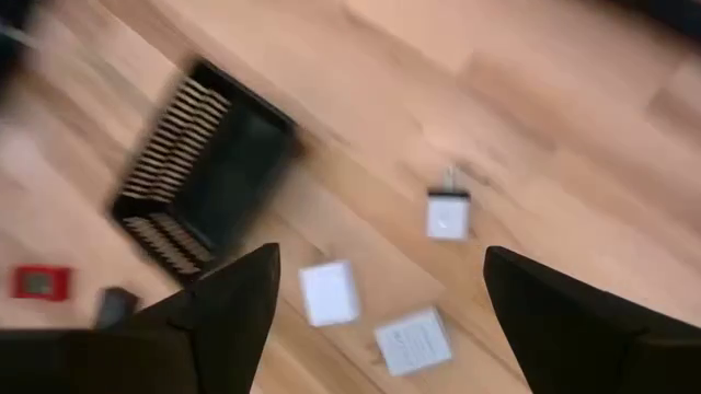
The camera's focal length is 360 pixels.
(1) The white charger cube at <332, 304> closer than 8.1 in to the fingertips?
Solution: yes
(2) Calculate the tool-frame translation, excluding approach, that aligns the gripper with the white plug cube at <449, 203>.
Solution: 5.6 cm to the right / 3.1 cm down
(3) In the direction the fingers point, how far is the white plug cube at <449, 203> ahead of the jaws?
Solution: approx. 12.8 cm
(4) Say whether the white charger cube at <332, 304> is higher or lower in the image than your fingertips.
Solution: lower
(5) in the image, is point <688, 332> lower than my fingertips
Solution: yes
